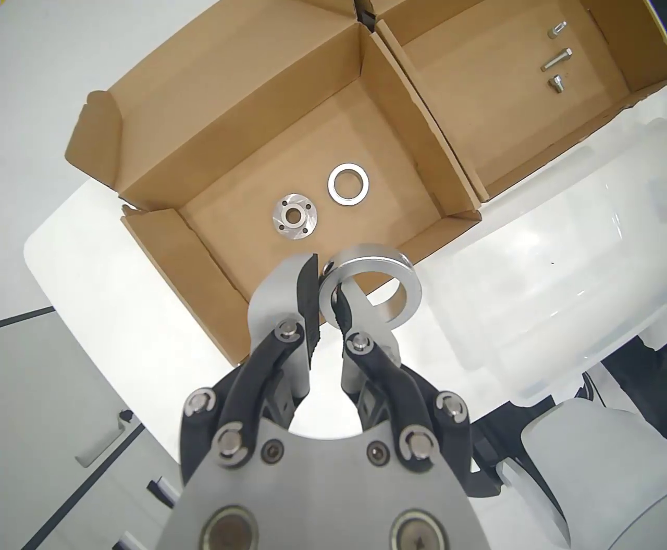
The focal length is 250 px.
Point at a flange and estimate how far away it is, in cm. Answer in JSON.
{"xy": [295, 217], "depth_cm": 31.7}
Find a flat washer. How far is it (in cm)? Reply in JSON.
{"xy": [348, 185], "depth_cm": 31.2}
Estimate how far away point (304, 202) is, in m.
0.310
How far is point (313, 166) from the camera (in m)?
0.311
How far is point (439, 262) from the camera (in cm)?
32.6
